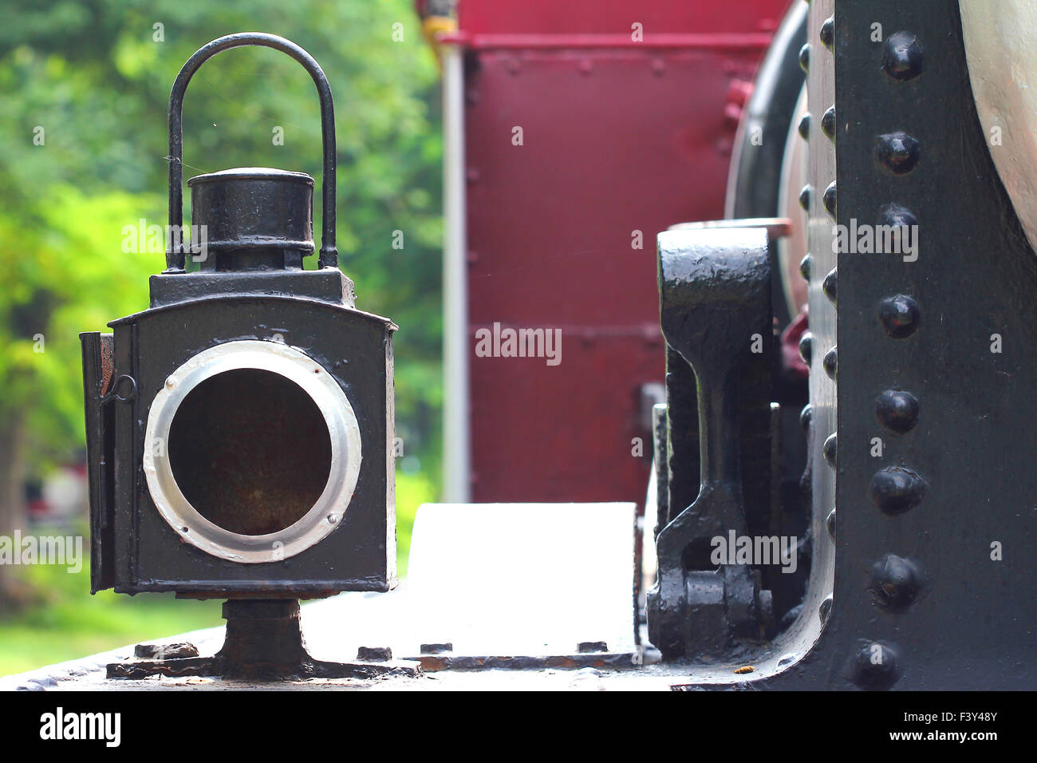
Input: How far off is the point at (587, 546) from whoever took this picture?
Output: Roughly 1.55 m from the viewpoint.
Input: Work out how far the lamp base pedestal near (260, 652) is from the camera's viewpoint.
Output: Roughly 1.42 m.
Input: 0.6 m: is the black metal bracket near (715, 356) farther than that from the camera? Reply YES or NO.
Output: YES
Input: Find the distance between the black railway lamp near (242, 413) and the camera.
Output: The black railway lamp near (242, 413) sits about 1.39 m away.
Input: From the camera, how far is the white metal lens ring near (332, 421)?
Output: The white metal lens ring near (332, 421) sits about 1.31 m away.
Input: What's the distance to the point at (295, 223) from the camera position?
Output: 1.42 m, roughly.
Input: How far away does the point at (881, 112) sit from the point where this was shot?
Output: 1.30 m from the camera.
